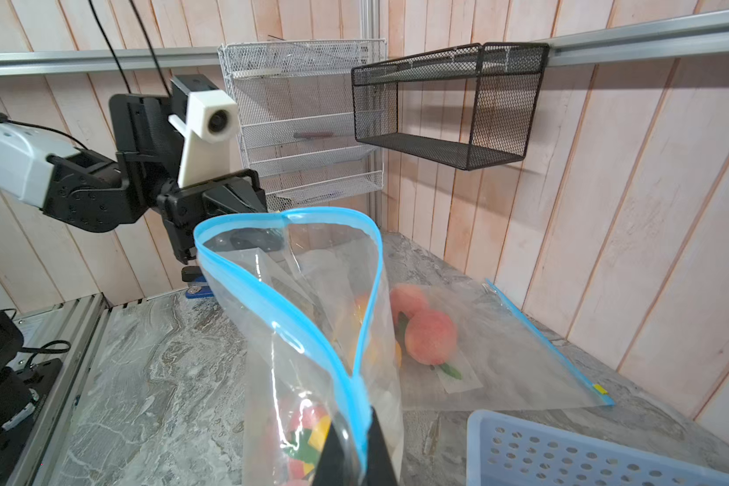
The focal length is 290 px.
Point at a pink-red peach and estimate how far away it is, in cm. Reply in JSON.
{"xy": [430, 332], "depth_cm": 42.6}
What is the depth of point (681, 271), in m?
0.34
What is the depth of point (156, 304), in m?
0.64
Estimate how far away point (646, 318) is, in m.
0.38
